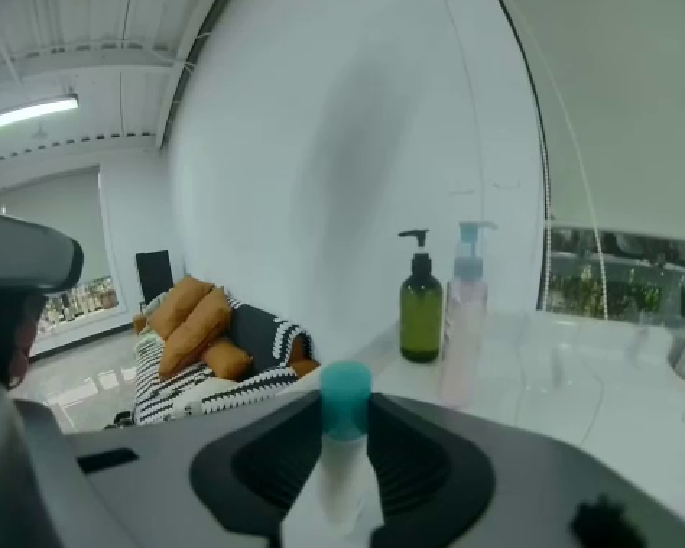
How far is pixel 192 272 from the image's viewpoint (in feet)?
6.800

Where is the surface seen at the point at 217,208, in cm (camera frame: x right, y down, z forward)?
(-71.6, -37.7, 113.5)

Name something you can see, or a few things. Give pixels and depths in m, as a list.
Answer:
- bottle [343, 421]: 0.095 m

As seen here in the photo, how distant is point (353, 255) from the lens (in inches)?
20.08

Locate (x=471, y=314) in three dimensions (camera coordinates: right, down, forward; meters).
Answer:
(0.121, 0.037, 0.182)

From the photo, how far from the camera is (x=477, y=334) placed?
0.606 feet

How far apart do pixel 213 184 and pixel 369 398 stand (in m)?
1.426

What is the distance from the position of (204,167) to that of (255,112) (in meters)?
0.774

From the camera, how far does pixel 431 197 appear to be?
35.8cm

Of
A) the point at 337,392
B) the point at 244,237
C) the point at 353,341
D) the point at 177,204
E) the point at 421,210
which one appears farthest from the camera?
the point at 177,204

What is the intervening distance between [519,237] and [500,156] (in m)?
0.128

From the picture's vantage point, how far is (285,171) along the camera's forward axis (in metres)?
0.631

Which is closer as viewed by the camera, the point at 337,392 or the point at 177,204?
the point at 337,392

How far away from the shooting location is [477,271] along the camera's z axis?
18.0 cm

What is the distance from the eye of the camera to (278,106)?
0.603 m

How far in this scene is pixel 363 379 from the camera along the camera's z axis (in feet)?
0.326

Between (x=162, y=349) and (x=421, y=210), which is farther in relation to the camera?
(x=162, y=349)

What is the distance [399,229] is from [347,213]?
14.1 centimetres
